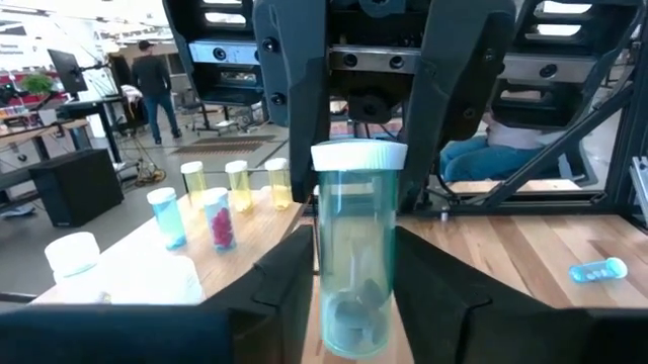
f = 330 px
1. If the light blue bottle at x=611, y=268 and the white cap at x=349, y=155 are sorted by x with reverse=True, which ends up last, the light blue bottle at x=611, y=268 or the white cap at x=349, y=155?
the white cap
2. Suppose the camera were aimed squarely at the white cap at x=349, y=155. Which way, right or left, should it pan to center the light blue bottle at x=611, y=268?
right
